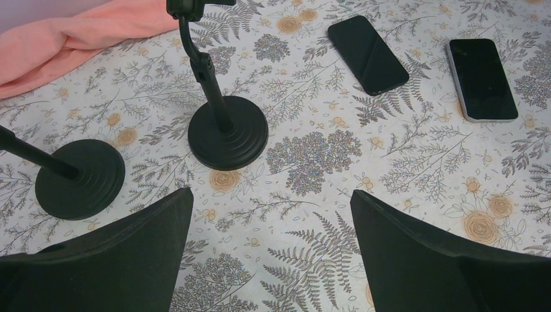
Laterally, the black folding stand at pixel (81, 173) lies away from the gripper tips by 25.5 cm left.
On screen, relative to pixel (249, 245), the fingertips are higher.
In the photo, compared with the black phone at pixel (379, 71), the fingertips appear lower.
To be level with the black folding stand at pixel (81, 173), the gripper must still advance 13.7 cm.
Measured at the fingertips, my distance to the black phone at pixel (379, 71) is 35.2 cm.
